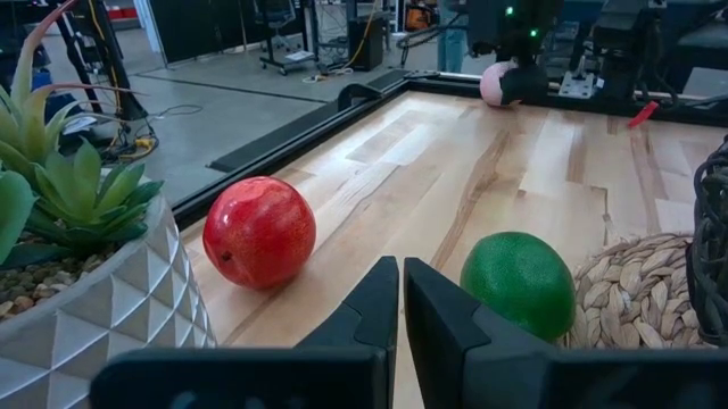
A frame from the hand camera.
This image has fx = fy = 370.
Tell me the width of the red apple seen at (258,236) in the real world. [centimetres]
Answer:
about 7.9 centimetres
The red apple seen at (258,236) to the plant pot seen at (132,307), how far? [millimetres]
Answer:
about 101 millimetres
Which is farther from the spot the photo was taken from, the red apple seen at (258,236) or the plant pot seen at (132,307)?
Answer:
the red apple
